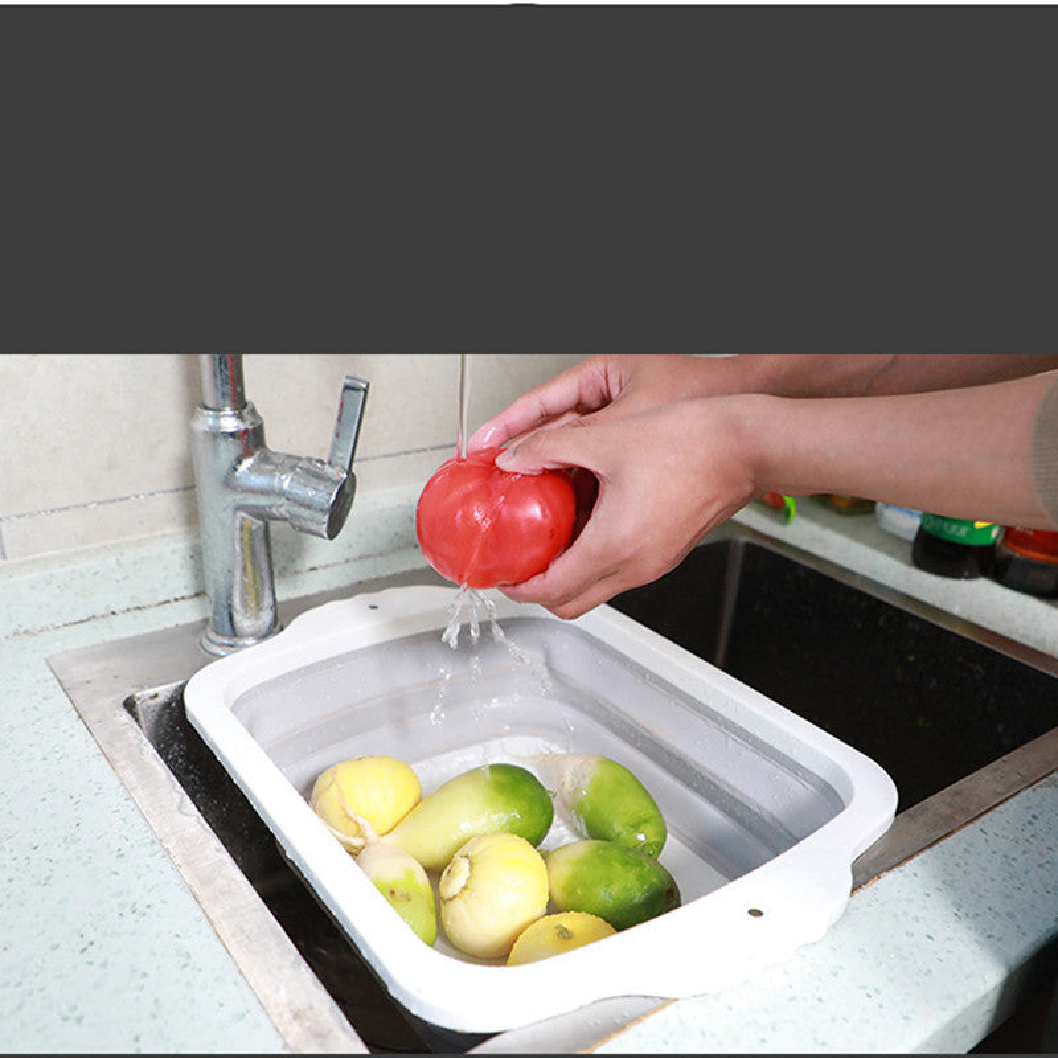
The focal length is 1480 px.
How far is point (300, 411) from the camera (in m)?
0.960
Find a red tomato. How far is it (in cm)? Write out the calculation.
Pixel: (493, 520)
Opposite edges: (415, 525), (574, 516)
Apparent size = √((574 - 415)² + (525 - 516)²) = 159 px
Physical size ≈ 8.1 cm
Distance from the camera = focal length × physical size / apparent size = 1480 × 8.1 / 159 = 75.4 cm
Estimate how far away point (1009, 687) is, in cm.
90.3
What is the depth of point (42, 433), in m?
0.872
